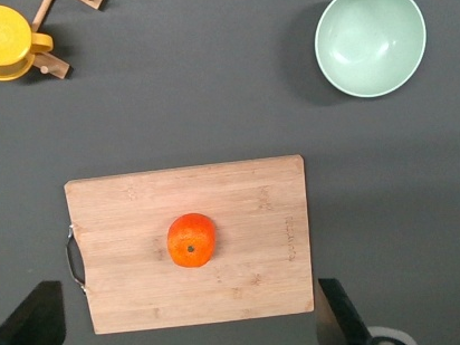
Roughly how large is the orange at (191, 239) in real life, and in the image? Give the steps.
Actual span ~ 6.9 cm
Edges: (191, 213), (191, 266)
Apparent span = 266 - 213 = 53 px
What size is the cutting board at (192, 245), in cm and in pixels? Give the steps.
Actual span ~ 32.3 cm
Edges: (82, 258), (308, 233)
Apparent span = sqrt((308 - 82)**2 + (258 - 233)**2) = 227 px
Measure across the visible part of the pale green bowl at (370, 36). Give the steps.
Actual span ~ 13.2 cm
Edges: (315, 40), (424, 40)
Apparent span = 424 - 315 = 109 px
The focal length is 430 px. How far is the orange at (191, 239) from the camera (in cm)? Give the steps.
Distance = focal length * actual span / apparent span = 430 * 6.9 / 53 = 56.0 cm
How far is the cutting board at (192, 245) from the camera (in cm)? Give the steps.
Distance = focal length * actual span / apparent span = 430 * 32.3 / 227 = 61.2 cm
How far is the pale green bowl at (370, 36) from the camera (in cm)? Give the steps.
Distance = focal length * actual span / apparent span = 430 * 13.2 / 109 = 52.1 cm
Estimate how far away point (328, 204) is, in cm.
61.8
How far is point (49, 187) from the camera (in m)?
0.608
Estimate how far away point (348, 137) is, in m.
0.598
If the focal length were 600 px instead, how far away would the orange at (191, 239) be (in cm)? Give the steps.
Distance = focal length * actual span / apparent span = 600 * 6.9 / 53 = 78.1 cm
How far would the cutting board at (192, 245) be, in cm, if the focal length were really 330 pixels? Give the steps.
Distance = focal length * actual span / apparent span = 330 * 32.3 / 227 = 47.0 cm
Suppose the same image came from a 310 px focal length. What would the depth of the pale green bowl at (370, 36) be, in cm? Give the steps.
Distance = focal length * actual span / apparent span = 310 * 13.2 / 109 = 37.5 cm
